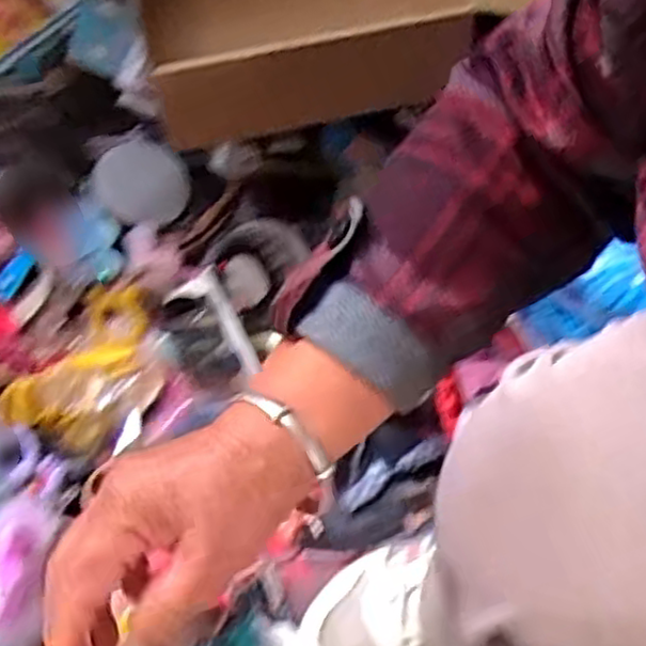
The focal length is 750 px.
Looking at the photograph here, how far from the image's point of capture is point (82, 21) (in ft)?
2.606

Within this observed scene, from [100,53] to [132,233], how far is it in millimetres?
230

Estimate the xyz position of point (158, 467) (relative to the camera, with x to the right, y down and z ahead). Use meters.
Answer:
(-0.067, 0.059, 0.307)

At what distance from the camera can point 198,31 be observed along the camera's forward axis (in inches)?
36.33

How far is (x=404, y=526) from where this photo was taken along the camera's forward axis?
0.647m

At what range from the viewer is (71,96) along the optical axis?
818mm

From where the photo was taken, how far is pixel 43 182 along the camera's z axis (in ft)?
2.654

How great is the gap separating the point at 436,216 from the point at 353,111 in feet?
1.172

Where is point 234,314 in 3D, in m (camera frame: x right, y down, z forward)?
(-0.085, -0.008, 0.717)

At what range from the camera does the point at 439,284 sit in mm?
328

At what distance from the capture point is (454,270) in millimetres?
329

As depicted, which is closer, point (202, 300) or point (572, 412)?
point (572, 412)

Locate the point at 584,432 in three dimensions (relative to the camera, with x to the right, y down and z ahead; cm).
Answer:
(8.0, 3.4, 23.3)

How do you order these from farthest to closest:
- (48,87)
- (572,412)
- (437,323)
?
(48,87)
(437,323)
(572,412)

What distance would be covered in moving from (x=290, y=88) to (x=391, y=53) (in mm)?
88

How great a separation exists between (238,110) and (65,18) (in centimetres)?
28.9

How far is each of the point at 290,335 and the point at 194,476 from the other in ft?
0.250

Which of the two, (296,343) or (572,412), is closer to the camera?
(572,412)

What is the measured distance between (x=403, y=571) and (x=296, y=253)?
0.313 m

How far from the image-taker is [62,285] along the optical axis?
2.324 feet

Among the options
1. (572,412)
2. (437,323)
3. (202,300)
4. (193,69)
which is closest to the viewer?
(572,412)

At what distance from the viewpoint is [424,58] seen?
2.088ft

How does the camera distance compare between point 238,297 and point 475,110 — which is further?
point 238,297
